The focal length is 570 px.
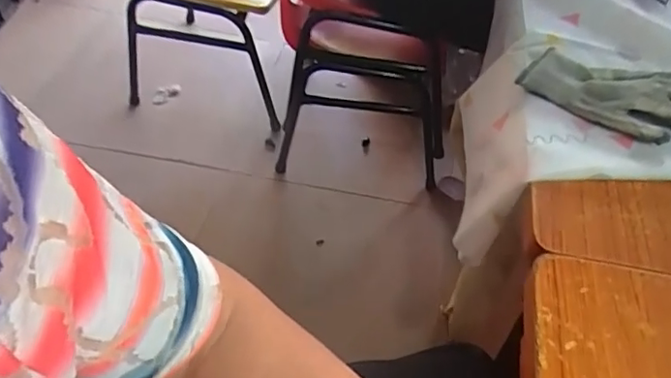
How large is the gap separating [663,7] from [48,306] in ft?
2.660

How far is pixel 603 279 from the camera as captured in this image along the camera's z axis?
1.483 ft

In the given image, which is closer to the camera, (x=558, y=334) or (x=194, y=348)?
(x=194, y=348)

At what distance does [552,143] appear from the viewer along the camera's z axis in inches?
21.45

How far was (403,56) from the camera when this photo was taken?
42.02 inches

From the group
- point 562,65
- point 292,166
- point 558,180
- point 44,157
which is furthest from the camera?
point 292,166

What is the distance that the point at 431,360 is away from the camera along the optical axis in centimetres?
56.2

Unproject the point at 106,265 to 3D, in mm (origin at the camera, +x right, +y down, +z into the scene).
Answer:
(-94, 32, 252)

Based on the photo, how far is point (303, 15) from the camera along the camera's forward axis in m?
1.046

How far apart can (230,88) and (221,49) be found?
0.100 m

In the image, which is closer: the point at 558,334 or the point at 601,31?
the point at 558,334

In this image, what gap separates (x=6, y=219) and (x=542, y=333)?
1.158 ft

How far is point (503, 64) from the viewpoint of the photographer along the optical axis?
672 mm

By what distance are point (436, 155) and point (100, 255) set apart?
40.26 inches

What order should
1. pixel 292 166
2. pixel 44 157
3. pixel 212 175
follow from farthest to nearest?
1. pixel 292 166
2. pixel 212 175
3. pixel 44 157

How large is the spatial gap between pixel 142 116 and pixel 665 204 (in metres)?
1.285

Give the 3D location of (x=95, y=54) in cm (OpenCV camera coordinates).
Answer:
(-63.2, -35.9, 161.6)

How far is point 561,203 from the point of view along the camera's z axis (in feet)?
1.654

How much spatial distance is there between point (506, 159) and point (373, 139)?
31.53 inches

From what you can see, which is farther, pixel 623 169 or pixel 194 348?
pixel 623 169

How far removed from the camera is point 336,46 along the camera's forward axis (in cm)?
107.8

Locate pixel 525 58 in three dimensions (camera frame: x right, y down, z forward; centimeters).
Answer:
(22.5, -15.4, 65.4)

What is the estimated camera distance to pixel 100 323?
0.257m
